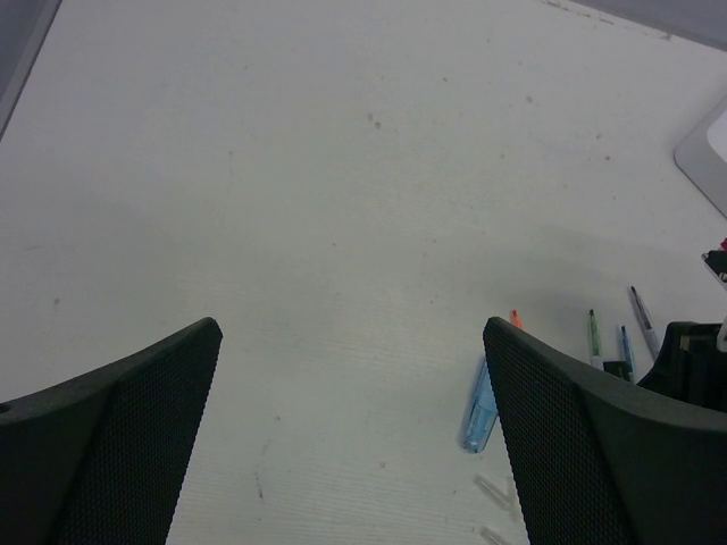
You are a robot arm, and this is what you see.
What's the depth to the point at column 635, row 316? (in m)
0.443 meters
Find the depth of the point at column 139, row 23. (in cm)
41.5 centimeters
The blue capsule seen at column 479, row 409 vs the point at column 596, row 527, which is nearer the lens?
the point at column 596, row 527
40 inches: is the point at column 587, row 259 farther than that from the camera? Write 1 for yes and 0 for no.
0
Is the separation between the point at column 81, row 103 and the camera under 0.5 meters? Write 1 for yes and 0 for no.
1
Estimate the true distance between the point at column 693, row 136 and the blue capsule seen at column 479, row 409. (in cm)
39.3 centimeters
